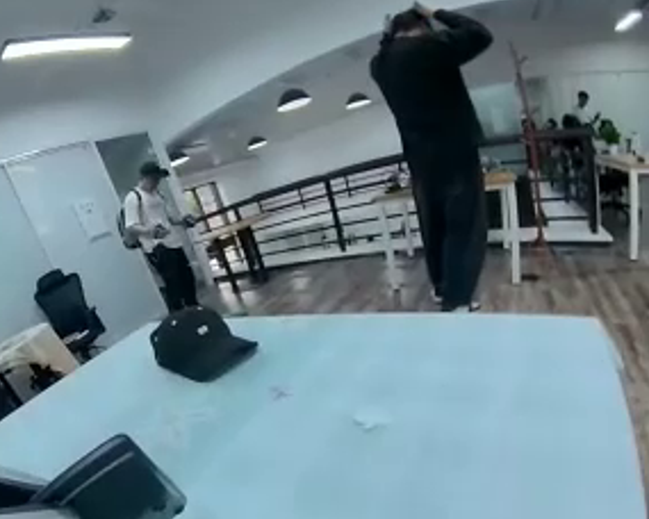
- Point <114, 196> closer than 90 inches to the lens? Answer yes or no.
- No
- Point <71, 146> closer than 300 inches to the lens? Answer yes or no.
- Yes
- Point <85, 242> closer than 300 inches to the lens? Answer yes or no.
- Yes
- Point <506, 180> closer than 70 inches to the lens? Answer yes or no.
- No
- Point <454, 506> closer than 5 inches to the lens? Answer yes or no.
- No
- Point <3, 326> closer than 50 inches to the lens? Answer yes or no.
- No
